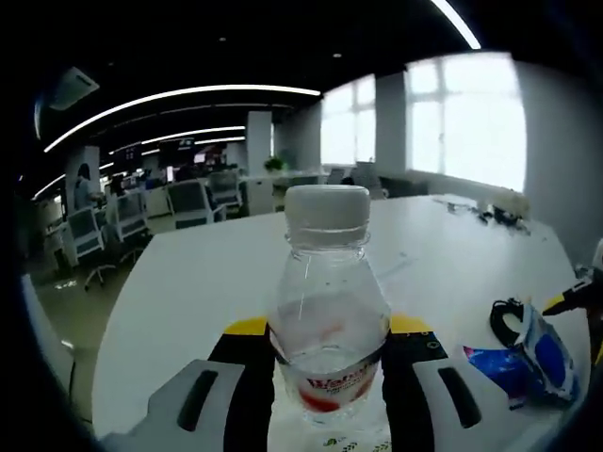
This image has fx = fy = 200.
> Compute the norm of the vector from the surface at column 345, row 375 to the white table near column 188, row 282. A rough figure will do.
About 16 inches.
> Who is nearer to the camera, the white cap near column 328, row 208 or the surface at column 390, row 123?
The white cap near column 328, row 208.
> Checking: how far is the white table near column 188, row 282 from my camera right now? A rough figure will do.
About 14 inches.
